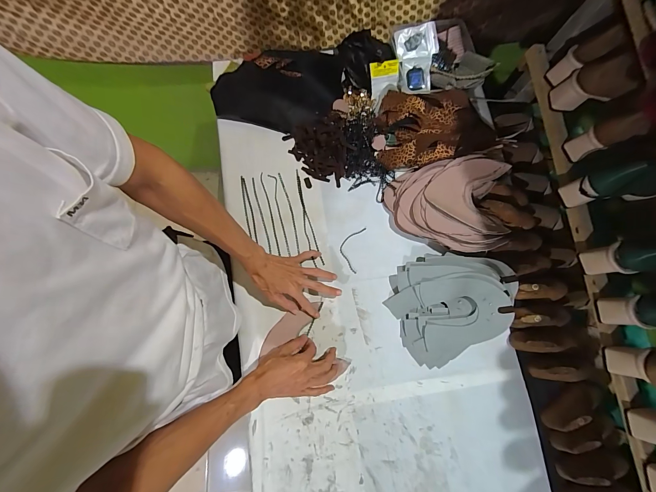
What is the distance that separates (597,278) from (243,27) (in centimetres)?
102.4

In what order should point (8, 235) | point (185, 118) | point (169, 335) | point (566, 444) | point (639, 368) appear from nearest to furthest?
point (8, 235) < point (169, 335) < point (639, 368) < point (566, 444) < point (185, 118)

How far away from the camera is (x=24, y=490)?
0.615ft

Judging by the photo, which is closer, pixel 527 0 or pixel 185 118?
pixel 527 0

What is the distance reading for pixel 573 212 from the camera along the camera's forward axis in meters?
0.59

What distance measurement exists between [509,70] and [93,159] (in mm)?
1238

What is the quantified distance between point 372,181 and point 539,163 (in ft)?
1.59

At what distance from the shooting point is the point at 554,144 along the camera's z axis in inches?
24.80

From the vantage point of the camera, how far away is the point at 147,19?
756mm

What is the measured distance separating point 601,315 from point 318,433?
0.57m

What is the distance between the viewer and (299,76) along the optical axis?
0.74 metres

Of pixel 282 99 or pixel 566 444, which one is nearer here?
pixel 566 444

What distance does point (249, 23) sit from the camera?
785 mm

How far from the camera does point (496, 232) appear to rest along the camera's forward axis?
24.90 inches

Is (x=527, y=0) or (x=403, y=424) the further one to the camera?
(x=527, y=0)

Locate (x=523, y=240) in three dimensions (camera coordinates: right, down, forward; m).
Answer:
(0.436, -0.013, 0.650)

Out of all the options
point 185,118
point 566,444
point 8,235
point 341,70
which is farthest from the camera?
point 185,118

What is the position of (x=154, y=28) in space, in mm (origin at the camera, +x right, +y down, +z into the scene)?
(-464, -584, 780)

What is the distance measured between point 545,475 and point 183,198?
0.82 meters

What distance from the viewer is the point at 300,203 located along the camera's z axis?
2.255 ft

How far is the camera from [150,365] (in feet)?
1.00

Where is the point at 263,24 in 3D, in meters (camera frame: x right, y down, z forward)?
(-0.174, -0.603, 0.792)

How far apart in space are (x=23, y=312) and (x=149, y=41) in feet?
3.05
